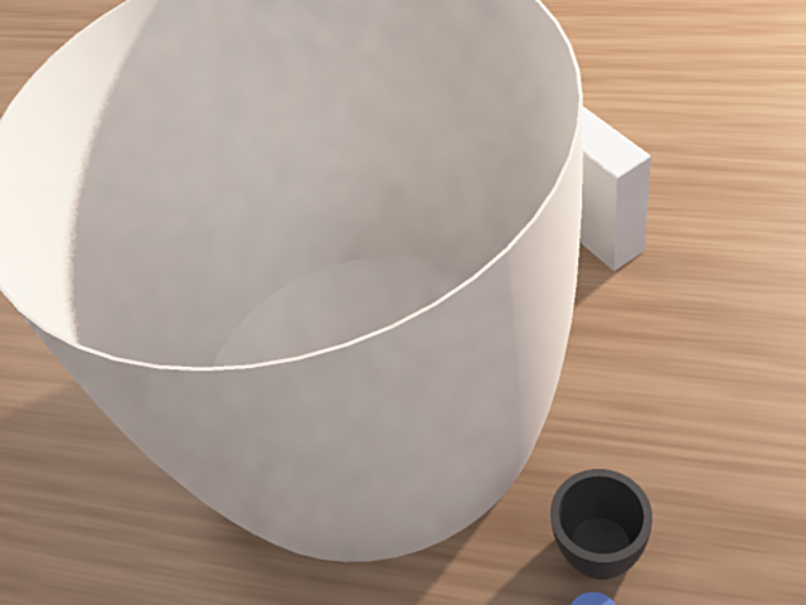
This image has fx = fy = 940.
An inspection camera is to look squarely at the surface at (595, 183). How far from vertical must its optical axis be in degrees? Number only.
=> 90
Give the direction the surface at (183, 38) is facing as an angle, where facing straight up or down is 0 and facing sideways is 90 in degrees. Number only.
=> 89
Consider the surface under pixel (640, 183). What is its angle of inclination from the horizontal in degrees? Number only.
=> 90
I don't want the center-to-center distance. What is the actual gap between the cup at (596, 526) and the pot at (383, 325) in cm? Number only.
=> 2.4
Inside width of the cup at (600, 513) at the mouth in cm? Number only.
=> 4.0
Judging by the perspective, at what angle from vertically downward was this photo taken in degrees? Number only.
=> 39
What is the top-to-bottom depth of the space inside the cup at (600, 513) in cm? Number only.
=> 3.6
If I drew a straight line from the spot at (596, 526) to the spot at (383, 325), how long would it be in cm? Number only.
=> 18.0
